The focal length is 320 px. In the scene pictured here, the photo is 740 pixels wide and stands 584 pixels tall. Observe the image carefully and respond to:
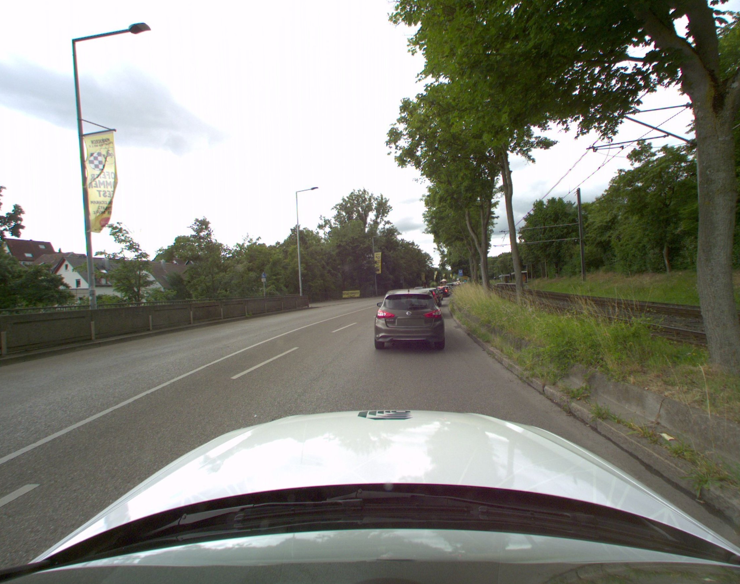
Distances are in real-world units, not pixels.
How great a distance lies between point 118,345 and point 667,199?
110ft

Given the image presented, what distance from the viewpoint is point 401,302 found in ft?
31.1

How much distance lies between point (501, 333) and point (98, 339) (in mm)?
11472

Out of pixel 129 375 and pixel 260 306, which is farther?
pixel 260 306

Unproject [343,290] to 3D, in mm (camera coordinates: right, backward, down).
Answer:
(-4262, -52671, -328)

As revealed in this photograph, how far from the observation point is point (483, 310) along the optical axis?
10.4 m

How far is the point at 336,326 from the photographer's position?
13.3 meters

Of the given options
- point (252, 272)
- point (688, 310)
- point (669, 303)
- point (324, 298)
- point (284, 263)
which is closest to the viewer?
point (688, 310)

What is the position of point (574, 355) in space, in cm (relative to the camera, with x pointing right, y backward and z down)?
(304, -469, 93)

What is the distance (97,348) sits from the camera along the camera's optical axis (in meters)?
9.31

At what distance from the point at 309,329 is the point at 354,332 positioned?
212 centimetres

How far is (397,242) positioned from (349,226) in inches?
664

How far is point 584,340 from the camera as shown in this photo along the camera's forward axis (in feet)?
15.6

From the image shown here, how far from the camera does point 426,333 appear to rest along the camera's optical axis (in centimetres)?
753

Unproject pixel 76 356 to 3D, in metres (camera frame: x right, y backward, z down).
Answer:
(-7.21, -8.15, 1.56)

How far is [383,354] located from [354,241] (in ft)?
155

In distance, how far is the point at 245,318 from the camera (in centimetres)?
1723

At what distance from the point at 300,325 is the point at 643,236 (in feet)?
87.9

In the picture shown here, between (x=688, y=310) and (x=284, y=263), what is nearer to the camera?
(x=688, y=310)

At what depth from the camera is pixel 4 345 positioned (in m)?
7.62

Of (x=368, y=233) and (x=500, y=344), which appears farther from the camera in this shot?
(x=368, y=233)

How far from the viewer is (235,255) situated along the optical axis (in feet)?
127

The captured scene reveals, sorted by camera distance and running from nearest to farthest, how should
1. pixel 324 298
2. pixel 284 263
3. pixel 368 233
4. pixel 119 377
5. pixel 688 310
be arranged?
pixel 119 377, pixel 688 310, pixel 284 263, pixel 324 298, pixel 368 233
